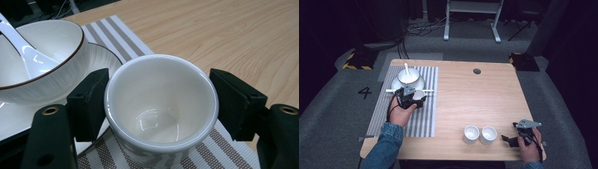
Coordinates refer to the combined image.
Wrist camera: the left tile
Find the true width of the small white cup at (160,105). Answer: That'd be about 6.5 cm.
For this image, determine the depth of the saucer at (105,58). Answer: About 22.1 cm.
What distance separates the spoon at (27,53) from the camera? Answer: About 18.5 cm from the camera.
